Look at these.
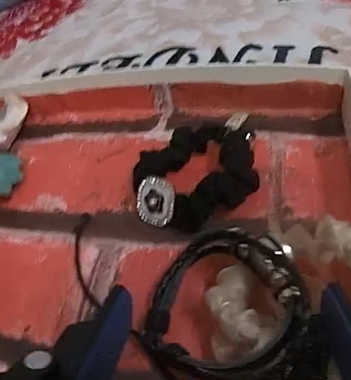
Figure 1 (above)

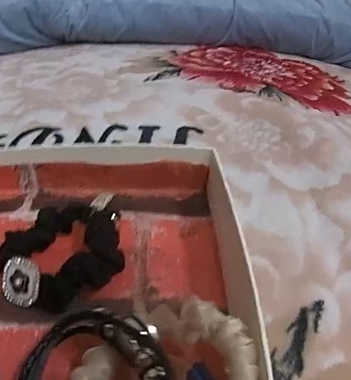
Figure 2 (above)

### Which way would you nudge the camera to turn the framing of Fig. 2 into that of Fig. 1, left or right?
left

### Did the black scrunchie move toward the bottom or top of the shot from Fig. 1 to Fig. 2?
bottom

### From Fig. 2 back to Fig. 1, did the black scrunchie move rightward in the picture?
yes

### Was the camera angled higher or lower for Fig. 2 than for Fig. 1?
higher

